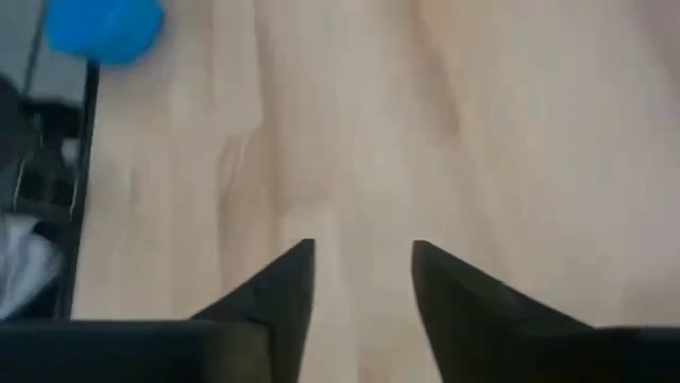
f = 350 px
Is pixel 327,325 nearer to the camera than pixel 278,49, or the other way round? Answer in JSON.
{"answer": "pixel 327,325"}
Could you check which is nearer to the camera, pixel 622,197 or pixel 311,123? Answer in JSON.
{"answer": "pixel 622,197"}
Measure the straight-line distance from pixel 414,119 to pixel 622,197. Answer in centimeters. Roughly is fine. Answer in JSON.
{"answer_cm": 13}
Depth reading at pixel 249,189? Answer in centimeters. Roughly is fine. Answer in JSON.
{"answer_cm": 27}
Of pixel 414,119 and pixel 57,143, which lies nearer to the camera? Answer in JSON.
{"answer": "pixel 414,119"}
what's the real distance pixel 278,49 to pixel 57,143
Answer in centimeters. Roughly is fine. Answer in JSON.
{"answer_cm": 23}
